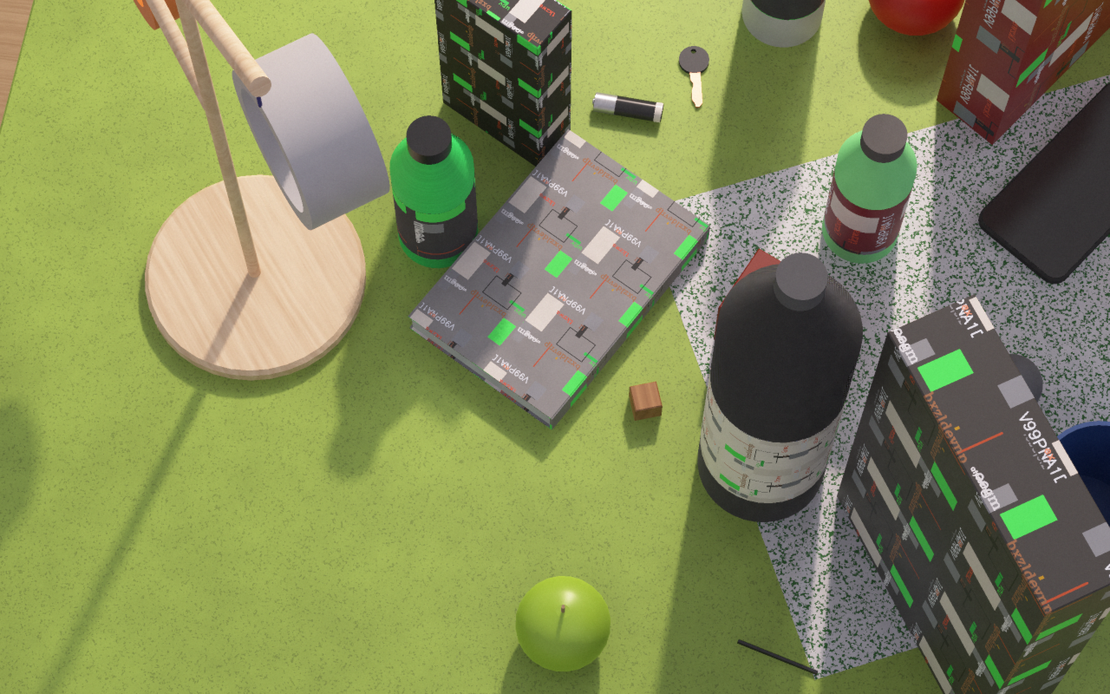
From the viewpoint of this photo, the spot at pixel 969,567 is 1.51 m away.
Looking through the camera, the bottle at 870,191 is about 1.71 m away.
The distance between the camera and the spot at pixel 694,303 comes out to 1.80 m.
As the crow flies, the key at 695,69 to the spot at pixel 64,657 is 0.62 m.
